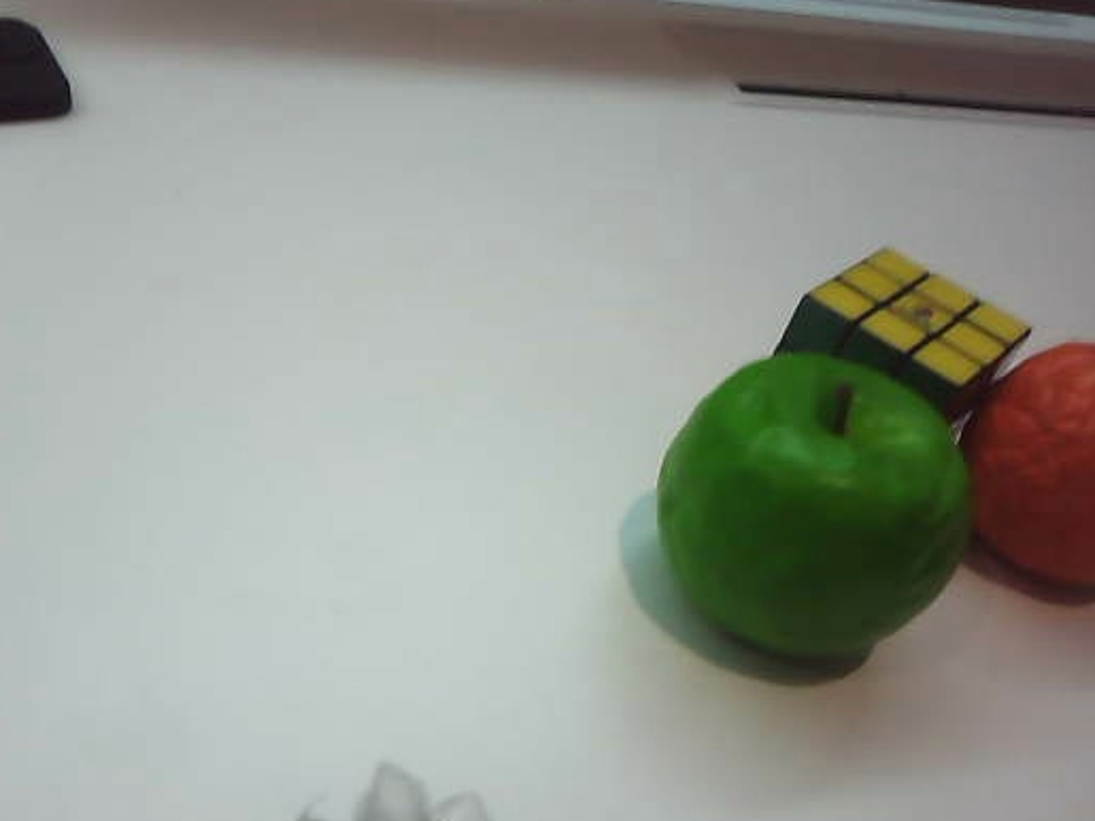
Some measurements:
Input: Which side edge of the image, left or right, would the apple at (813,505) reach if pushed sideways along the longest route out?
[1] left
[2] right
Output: [1]
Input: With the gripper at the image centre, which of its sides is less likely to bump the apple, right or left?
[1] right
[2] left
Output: [2]
